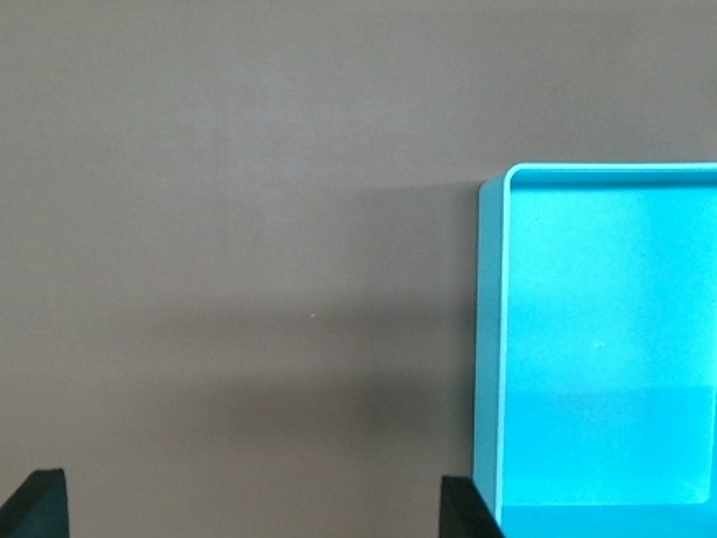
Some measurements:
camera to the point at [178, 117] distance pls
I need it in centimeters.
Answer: 54.3 cm
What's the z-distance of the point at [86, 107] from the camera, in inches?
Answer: 21.1 in
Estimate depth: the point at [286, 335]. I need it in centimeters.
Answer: 57.2 cm
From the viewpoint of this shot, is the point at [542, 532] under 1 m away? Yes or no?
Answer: yes
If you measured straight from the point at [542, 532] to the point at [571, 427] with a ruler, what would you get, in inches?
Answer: 3.8 in
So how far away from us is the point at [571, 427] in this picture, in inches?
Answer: 23.7 in
